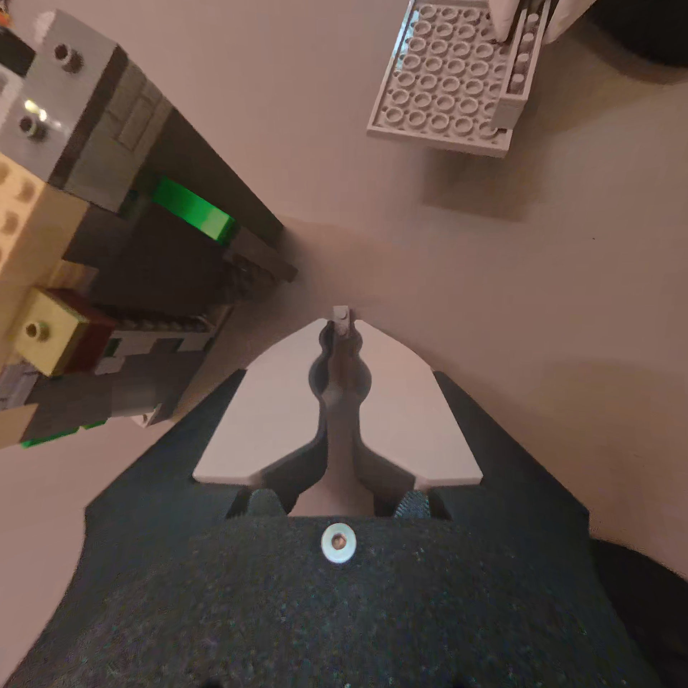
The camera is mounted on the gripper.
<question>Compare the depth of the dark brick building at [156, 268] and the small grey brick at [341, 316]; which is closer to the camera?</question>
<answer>the dark brick building</answer>
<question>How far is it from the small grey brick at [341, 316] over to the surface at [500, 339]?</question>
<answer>about 7.8 cm</answer>
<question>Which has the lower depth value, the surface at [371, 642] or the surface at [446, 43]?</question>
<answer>the surface at [371, 642]</answer>
